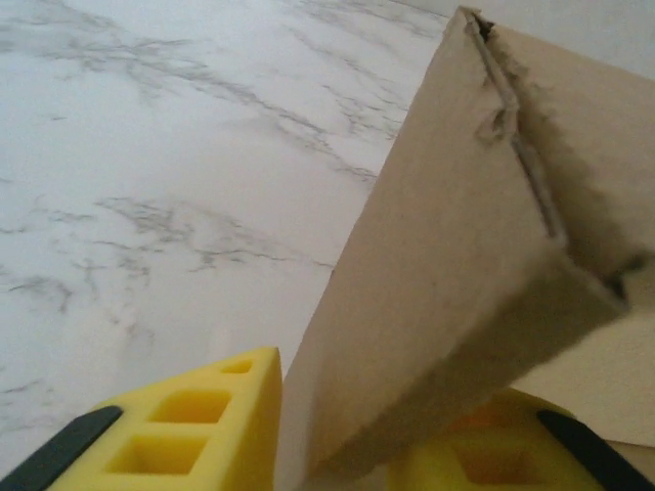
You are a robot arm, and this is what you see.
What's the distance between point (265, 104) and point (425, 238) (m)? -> 0.243 m or so.
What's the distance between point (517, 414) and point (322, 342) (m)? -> 0.061 m or so.
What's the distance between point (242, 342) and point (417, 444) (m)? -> 0.130 m or so.
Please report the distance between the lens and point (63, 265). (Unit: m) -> Around 0.180 m.
